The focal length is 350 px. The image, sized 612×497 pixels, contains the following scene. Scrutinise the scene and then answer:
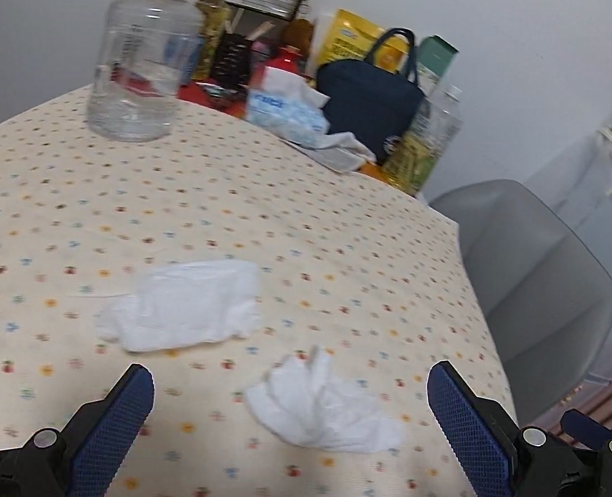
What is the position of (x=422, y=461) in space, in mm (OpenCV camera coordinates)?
(88, 154, 207)

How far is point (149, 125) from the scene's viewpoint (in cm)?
37.1

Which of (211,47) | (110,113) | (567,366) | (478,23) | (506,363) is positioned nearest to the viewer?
(110,113)

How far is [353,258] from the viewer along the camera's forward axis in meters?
0.372

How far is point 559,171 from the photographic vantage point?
98.7cm

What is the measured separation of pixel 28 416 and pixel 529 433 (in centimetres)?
21.3

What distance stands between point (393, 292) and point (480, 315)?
157 millimetres

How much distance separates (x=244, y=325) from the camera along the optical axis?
0.726ft

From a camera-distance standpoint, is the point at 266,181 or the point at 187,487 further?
the point at 266,181

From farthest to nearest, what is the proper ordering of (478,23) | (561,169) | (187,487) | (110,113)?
(561,169), (478,23), (110,113), (187,487)

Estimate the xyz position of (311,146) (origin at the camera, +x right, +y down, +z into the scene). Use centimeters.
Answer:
(1.0, -17.6, 57.7)

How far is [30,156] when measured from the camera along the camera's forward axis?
26.7 centimetres

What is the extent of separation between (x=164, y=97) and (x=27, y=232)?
240mm

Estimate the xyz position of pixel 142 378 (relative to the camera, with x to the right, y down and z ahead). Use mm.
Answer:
(-53, 42, 97)

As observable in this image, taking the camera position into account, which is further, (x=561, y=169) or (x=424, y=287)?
(x=561, y=169)

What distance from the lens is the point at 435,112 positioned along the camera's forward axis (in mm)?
566

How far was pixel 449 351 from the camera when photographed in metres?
0.323

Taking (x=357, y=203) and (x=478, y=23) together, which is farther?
(x=478, y=23)

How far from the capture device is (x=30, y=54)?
79.6 centimetres

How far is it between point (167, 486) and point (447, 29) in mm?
1123

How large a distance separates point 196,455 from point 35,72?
4.501ft

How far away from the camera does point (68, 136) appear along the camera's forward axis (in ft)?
1.059

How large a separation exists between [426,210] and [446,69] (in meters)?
0.509
